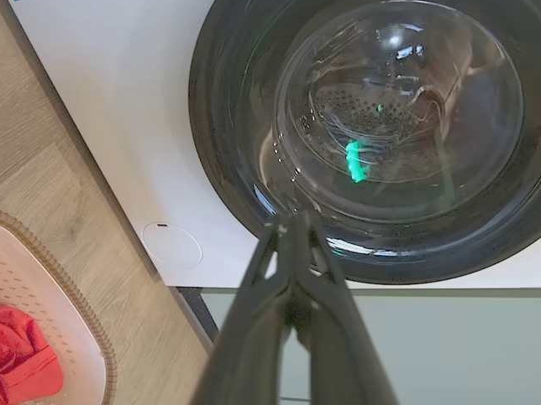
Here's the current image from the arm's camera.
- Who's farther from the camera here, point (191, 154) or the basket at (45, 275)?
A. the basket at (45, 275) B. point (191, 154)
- B. point (191, 154)
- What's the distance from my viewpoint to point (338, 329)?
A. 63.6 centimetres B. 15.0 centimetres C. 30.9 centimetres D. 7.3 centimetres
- D. 7.3 centimetres
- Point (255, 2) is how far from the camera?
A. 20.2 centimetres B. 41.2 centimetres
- B. 41.2 centimetres
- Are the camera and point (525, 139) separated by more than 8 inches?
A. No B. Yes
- B. Yes
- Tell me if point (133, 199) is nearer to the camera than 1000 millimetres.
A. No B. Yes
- B. Yes
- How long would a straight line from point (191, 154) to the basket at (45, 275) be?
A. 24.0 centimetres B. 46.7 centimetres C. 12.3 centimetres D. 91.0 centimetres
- A. 24.0 centimetres
